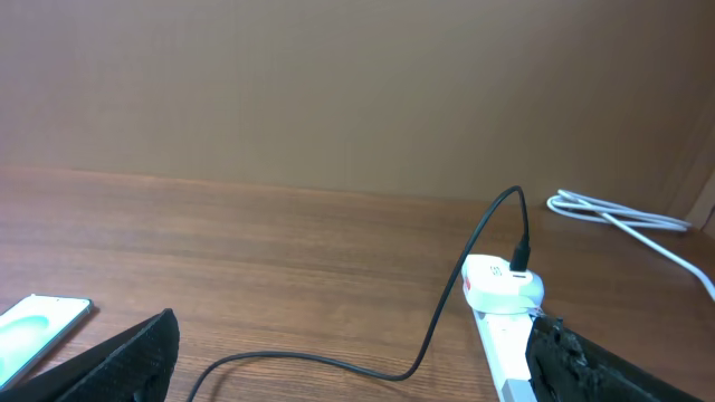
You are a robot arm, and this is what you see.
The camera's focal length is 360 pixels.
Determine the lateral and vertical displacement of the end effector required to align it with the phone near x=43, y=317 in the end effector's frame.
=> Left: 28.4 centimetres, down: 16.2 centimetres.
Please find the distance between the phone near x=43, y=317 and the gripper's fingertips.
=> 37.3 centimetres.
